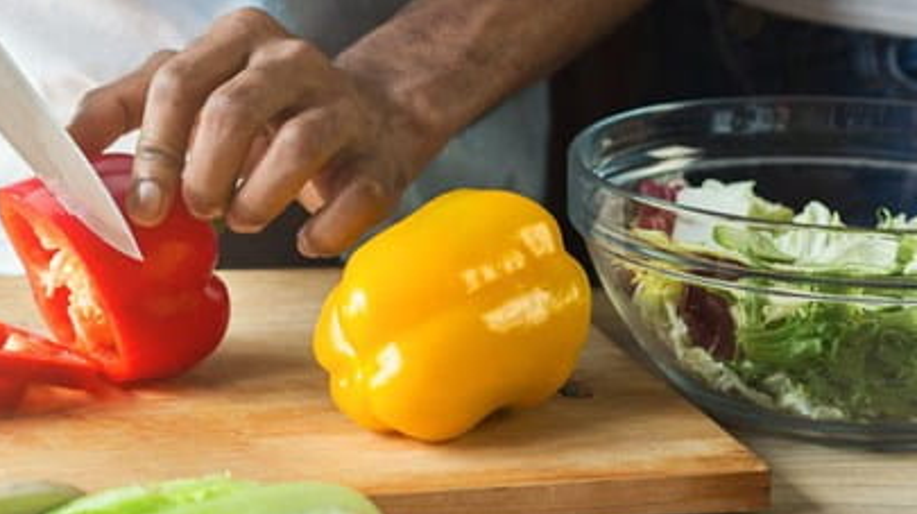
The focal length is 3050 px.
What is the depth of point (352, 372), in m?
1.121
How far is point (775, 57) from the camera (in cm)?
145.3
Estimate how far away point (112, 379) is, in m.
1.171
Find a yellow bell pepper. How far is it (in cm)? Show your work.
Pixel: (453, 315)
Edges: (329, 388), (567, 252)
Span in the image = sqrt((567 - 329)^2 + (388 - 252)^2) = 274 px
Actual span ≈ 10.0 cm
Depth = focal length * actual span / span in the image = 3050 * 10.0 / 274 = 111.3 cm
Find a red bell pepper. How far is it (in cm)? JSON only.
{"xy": [116, 284], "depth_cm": 116.8}
